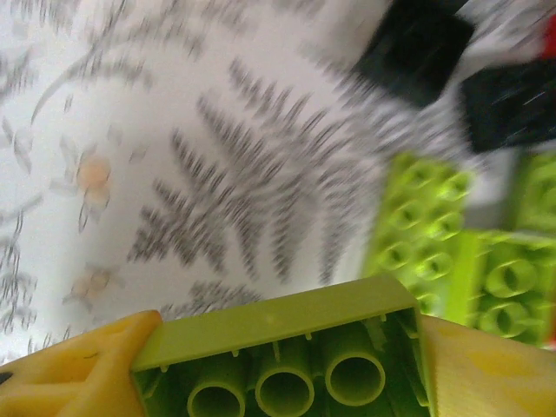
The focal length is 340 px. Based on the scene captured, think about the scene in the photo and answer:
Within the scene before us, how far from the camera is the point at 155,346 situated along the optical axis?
77 millimetres

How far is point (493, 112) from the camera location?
125mm

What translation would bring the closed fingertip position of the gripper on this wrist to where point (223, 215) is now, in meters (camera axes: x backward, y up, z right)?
(-0.045, 0.032, -0.025)

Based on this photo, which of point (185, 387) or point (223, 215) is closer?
point (185, 387)

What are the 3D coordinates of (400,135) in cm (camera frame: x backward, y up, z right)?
(-14.1, 3.1, 5.0)

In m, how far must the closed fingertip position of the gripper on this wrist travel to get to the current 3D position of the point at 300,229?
0.054

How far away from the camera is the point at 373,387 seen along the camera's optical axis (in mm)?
74

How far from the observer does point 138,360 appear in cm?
7.5

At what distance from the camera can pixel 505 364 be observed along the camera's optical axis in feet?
0.227

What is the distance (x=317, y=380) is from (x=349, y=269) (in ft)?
0.222

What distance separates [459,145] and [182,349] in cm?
13.2

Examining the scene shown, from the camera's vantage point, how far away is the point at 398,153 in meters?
0.141

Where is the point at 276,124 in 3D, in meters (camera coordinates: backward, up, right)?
(-0.139, 0.035, -0.002)

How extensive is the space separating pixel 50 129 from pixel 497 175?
0.610 ft

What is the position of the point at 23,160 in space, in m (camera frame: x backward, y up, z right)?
(-0.135, 0.020, -0.104)

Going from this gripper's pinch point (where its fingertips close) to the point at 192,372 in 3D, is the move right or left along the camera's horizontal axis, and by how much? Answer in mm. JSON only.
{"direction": "left", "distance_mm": 22}

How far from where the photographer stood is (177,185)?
0.138 metres

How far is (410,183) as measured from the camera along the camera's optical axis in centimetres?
13.1

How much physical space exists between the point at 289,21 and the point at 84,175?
10.5cm

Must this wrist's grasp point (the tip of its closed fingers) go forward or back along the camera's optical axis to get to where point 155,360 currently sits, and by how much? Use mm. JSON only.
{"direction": "back", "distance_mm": 22}

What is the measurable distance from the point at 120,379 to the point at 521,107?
0.151m

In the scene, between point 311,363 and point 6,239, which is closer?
point 311,363

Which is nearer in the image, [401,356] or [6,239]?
[401,356]

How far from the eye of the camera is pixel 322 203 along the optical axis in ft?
0.461
